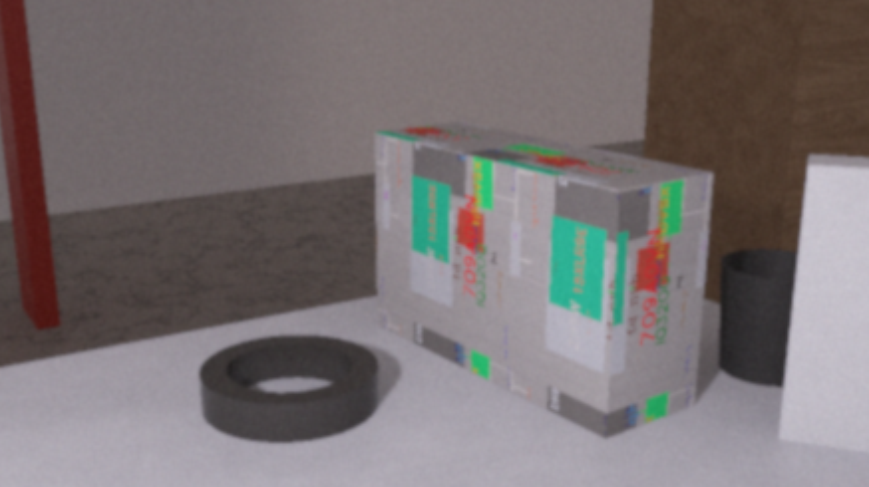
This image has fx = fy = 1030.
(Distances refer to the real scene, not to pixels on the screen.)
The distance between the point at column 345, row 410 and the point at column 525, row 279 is 5.2 inches.
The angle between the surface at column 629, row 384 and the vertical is 0°.
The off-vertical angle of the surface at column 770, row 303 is 4°.
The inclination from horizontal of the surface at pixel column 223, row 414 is 90°.
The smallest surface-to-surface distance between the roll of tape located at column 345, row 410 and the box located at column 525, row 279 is 2.5 inches.
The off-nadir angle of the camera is 74°.
